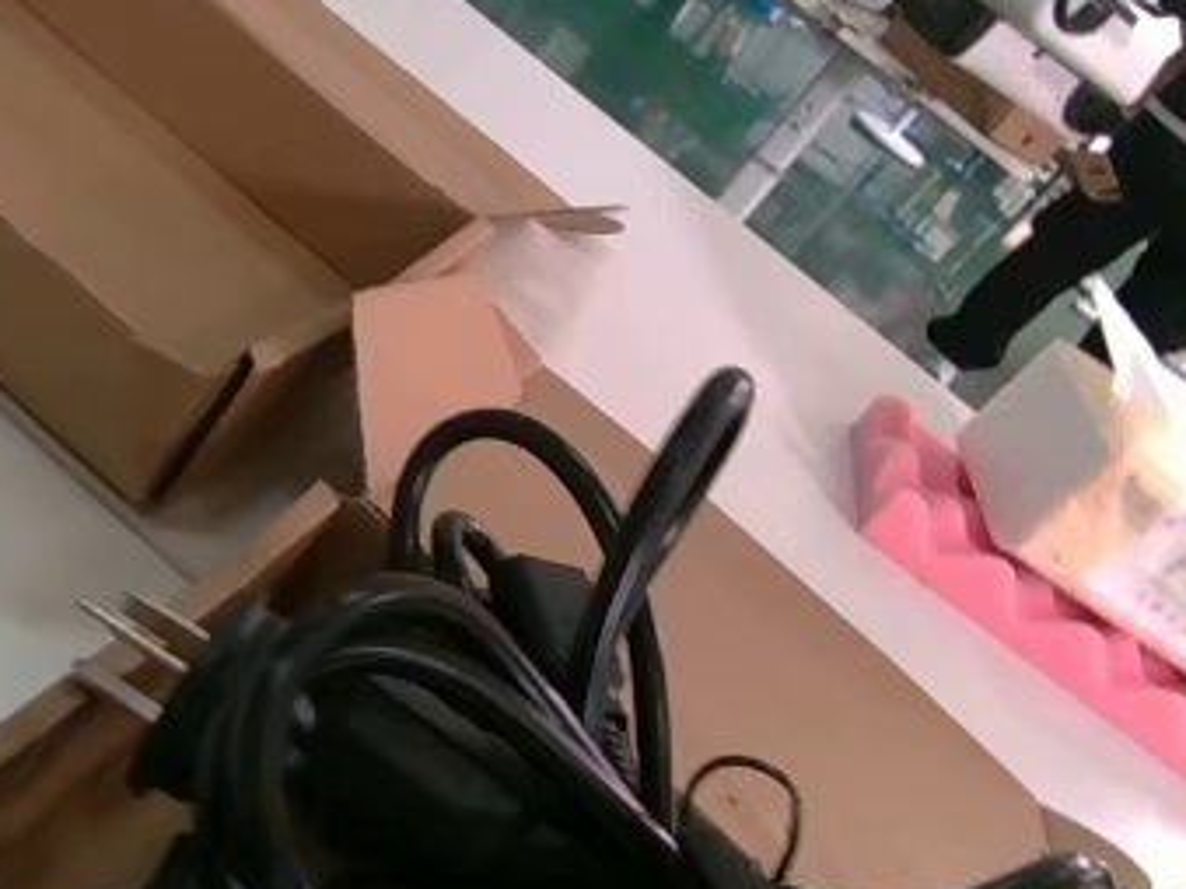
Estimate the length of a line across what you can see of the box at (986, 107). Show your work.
Physical size ≈ 26.9 cm
Edges: (884, 37), (1054, 154)
Apparent size = √((1054 − 884)² + (154 − 37)²) = 206 px
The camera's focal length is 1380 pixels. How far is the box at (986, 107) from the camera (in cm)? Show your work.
Depth = focal length × physical size ÷ apparent size = 1380 × 26.9 ÷ 206 = 180.2 cm
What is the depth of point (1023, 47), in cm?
172.9
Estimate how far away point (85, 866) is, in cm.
25.6
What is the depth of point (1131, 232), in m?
2.487
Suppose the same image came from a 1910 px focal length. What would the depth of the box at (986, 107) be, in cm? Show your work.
Depth = focal length × physical size ÷ apparent size = 1910 × 26.9 ÷ 206 = 249.4 cm
